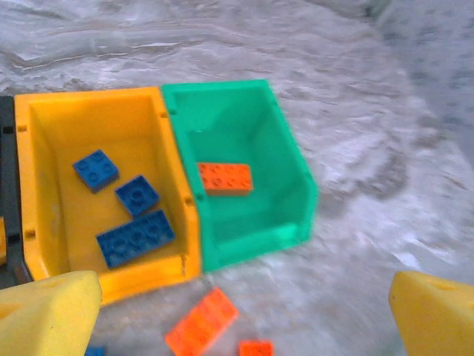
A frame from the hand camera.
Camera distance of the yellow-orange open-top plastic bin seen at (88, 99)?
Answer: About 25.7 centimeters.
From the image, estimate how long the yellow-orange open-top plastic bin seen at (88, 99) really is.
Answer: close to 18.2 centimeters
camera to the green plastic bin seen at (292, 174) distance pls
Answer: Roughly 30.1 centimeters.
